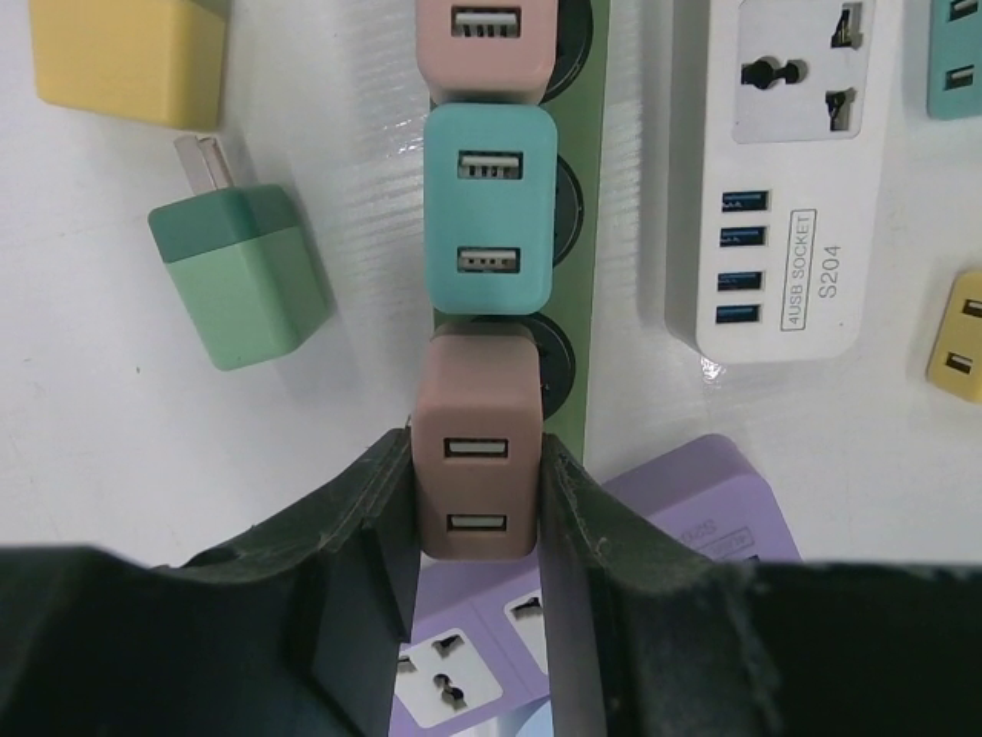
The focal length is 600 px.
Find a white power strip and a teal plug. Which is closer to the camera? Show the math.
White power strip: at (783, 83), depth ≈ 15.2 cm
Teal plug: at (488, 154), depth ≈ 11.4 cm
Depths: 11.4 < 15.2
Closer to the camera: teal plug
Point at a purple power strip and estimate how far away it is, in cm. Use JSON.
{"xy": [700, 492], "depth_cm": 18.7}
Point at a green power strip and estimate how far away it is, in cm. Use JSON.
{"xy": [560, 333], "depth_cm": 17.1}
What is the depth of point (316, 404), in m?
0.207
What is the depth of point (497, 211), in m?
0.115
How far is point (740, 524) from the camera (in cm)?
19.0
